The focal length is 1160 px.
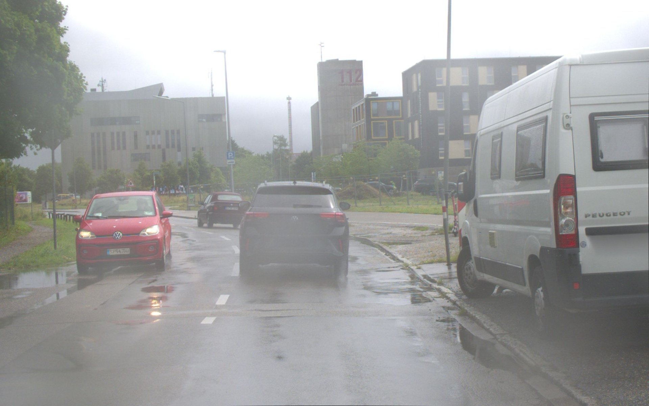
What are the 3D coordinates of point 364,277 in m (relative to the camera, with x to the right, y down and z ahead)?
(0.65, 1.19, 17.64)

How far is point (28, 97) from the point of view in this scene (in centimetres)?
3450

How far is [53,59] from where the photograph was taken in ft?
111

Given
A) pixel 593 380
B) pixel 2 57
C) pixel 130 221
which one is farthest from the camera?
pixel 2 57

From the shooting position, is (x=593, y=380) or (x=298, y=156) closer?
(x=593, y=380)

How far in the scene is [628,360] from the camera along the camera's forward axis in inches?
367

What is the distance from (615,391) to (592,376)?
3.11 feet

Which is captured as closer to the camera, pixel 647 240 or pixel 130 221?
pixel 647 240

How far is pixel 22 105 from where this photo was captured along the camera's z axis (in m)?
35.2

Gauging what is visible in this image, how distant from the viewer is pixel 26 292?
17.3m

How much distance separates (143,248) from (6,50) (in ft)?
41.9

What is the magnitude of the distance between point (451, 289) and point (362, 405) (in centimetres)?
969

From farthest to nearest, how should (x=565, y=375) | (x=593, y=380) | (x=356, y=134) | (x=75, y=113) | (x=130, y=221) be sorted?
1. (x=75, y=113)
2. (x=130, y=221)
3. (x=356, y=134)
4. (x=593, y=380)
5. (x=565, y=375)

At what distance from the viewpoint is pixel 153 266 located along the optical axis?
21.7 m

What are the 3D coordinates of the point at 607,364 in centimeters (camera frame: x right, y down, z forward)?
(225, 130, 915)

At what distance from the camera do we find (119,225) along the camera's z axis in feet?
72.0

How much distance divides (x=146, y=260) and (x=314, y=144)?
554cm

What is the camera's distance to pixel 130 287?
1757 cm

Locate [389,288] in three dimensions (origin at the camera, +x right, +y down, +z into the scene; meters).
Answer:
(1.01, 1.35, 17.60)

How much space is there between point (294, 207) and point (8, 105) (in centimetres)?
2495

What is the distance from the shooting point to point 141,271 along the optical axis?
2161cm

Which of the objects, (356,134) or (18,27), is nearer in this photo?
(356,134)

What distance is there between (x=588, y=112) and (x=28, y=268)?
17238mm
